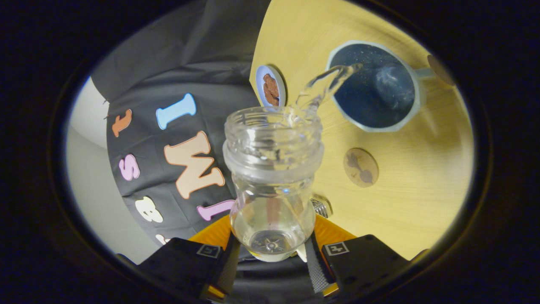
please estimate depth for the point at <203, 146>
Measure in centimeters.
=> 70.0 centimeters
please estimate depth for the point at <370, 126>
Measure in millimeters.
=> 87 millimeters
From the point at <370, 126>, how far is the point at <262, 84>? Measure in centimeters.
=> 46.1 centimeters
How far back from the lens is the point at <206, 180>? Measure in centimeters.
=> 69.7 centimeters
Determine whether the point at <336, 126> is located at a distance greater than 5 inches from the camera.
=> Yes
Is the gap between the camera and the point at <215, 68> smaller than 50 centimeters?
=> No
